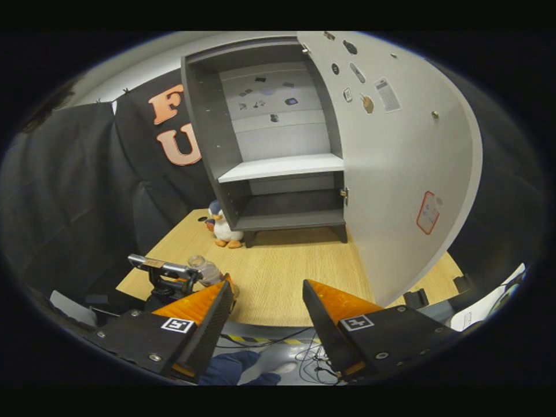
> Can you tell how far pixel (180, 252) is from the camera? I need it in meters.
0.769 m
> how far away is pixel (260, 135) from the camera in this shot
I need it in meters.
0.789 m
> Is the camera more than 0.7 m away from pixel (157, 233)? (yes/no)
yes
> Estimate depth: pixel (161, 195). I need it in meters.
1.089 m
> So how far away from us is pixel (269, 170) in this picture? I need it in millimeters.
575 mm
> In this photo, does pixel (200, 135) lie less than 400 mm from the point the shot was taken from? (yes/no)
no
